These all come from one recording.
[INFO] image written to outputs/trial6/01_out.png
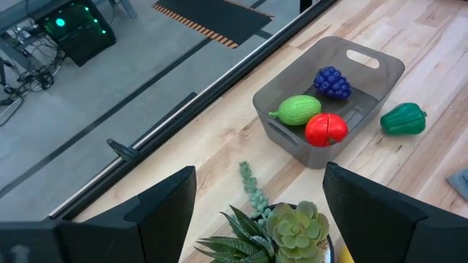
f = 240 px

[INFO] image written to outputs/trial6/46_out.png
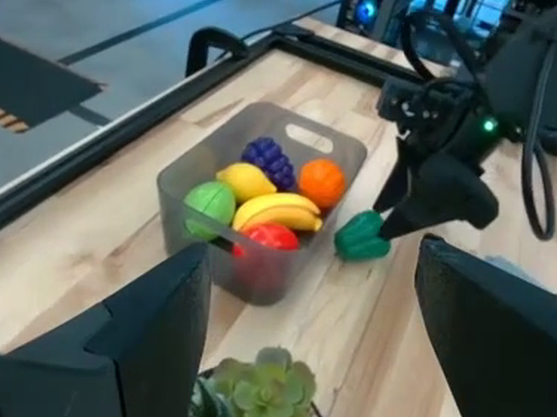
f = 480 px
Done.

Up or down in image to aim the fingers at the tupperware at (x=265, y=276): down
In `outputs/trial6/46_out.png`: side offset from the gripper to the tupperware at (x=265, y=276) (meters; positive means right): -0.012
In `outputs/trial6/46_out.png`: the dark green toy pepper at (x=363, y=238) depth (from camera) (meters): 0.469
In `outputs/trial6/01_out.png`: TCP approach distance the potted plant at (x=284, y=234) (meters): 0.099
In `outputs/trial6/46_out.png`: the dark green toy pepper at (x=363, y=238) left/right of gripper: right
